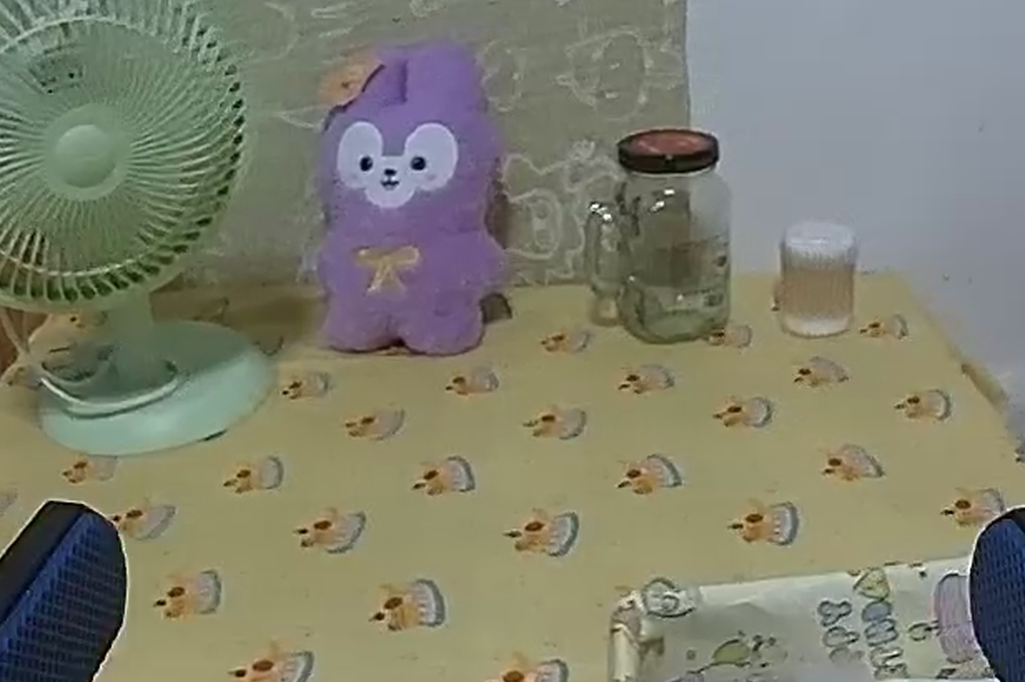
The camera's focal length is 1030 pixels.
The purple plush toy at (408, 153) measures 12.0 cm across.
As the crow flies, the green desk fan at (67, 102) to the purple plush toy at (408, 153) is 26.6 cm.
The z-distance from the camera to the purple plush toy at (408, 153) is 71.9 cm.
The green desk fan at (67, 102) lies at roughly 50.7 cm from the camera.
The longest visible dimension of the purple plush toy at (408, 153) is 22.2 cm.
